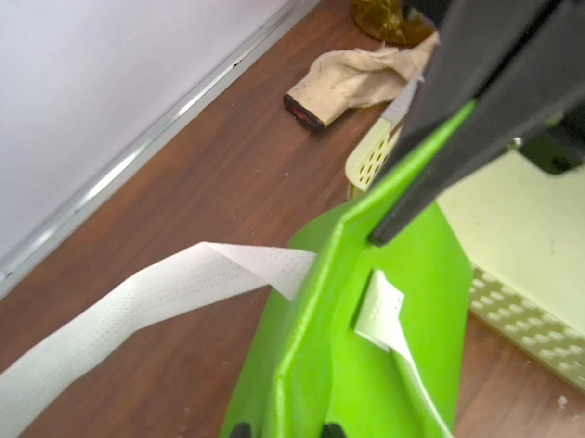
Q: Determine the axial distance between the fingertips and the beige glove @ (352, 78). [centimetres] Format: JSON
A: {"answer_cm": 36.4}
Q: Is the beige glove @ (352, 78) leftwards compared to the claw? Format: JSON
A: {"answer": false}
